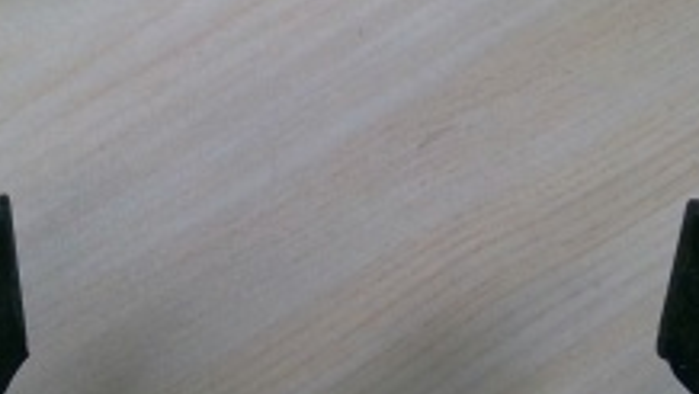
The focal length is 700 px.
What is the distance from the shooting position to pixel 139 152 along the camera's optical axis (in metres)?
0.13

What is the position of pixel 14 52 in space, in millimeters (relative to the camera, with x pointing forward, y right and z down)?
(132, -66, -28)

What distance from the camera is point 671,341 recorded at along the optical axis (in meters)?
0.10

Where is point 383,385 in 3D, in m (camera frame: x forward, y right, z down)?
(0.121, 0.006, 0.033)

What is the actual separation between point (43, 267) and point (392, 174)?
6.7 centimetres

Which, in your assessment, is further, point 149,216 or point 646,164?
point 646,164

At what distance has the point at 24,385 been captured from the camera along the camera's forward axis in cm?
11.1

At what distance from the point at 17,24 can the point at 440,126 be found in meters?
0.09

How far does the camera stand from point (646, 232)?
140 mm

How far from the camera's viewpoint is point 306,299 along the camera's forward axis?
12.4cm

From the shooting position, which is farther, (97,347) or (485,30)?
(485,30)

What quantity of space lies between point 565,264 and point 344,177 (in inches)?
1.76

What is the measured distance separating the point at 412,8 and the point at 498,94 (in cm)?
2.6

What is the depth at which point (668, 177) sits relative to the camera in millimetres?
145

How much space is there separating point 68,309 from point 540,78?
0.10 metres

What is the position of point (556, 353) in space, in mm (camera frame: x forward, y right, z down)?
(128, 37, 28)

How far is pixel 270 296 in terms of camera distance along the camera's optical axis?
12.4 centimetres

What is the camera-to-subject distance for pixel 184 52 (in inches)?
5.44

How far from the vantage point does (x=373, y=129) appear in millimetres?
139

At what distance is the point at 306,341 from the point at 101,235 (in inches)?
1.64

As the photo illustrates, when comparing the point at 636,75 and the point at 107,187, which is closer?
the point at 107,187
